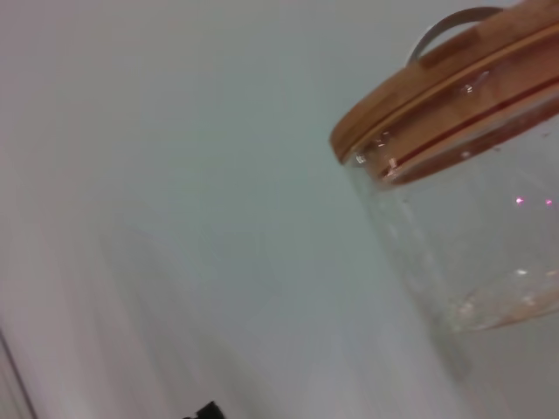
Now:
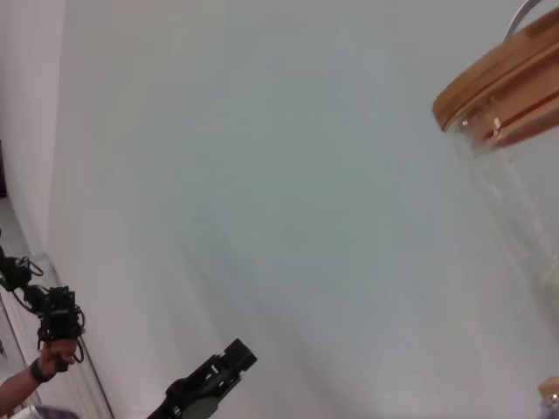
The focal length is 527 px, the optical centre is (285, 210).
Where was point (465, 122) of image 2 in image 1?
[360, 158]
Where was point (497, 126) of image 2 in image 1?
[392, 165]
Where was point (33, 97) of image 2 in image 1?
out of view
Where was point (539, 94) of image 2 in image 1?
[433, 132]
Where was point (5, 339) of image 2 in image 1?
out of view
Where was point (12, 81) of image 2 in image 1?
out of view
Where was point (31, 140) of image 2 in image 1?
out of view
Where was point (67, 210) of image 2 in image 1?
out of view
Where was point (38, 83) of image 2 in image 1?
out of view
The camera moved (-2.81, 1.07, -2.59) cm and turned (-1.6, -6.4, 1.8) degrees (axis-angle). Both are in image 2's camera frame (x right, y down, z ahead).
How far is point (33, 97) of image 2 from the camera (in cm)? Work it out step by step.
Same point in image 1: out of view, so can't triangulate
Depth by eye ≈ 176.6 cm
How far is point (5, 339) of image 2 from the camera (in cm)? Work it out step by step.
Same point in image 1: out of view, so can't triangulate
Depth by eye ≈ 277.9 cm
